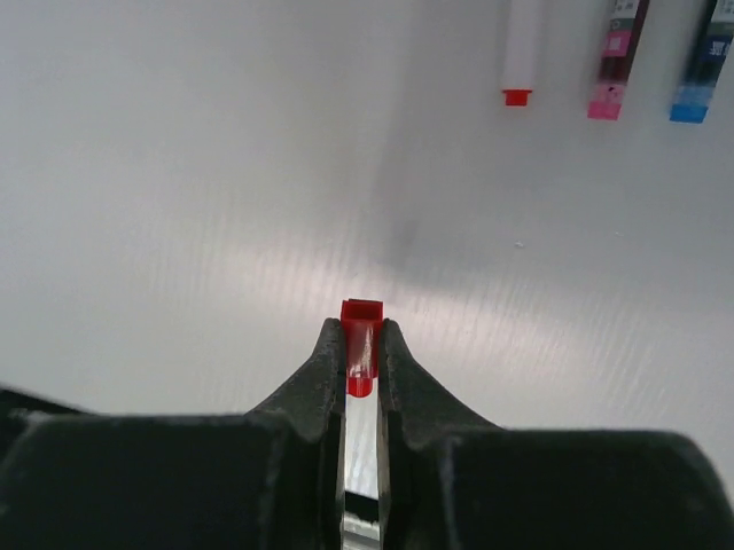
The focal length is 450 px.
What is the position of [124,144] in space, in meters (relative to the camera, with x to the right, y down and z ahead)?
(-0.102, -0.054, 0.184)

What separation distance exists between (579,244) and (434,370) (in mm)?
78

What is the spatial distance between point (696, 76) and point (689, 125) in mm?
16

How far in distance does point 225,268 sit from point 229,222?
0.069 feet

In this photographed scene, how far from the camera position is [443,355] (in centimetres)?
19.0

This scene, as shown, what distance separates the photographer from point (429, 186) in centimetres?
16.8

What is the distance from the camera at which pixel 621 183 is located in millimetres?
156

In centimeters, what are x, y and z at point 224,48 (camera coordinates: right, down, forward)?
(-5.4, -8.4, 16.5)

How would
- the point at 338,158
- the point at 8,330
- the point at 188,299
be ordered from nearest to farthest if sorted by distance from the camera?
the point at 338,158 < the point at 188,299 < the point at 8,330

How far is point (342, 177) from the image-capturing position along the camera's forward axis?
0.173 m

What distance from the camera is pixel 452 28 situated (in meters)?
0.149

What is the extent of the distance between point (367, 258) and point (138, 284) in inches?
4.32

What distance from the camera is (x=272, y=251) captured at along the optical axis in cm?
18.8

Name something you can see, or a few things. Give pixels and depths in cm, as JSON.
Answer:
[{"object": "red cap", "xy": [362, 313], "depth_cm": 13.9}]

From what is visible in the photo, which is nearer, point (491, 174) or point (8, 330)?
point (491, 174)

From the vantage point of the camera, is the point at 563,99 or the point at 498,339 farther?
the point at 498,339

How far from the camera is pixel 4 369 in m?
0.240

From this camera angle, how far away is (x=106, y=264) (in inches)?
8.10
